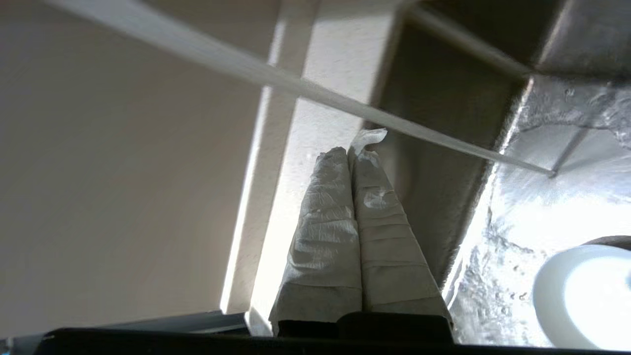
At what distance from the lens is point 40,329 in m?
0.39

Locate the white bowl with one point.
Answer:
(587,295)

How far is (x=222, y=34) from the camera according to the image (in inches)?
14.86

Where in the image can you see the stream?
[344,106]
